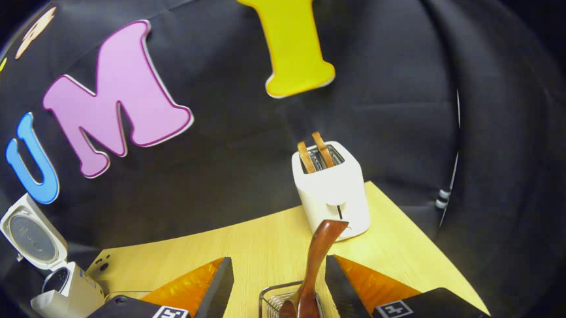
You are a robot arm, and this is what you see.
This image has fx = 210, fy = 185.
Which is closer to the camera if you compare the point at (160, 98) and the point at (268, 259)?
the point at (160, 98)
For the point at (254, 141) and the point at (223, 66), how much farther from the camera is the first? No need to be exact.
approximately 0.11m
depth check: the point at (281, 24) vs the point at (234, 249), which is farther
the point at (234, 249)
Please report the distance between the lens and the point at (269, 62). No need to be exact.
approximately 0.38m
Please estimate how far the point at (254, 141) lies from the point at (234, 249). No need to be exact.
approximately 0.31m
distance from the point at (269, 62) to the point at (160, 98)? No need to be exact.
approximately 0.23m
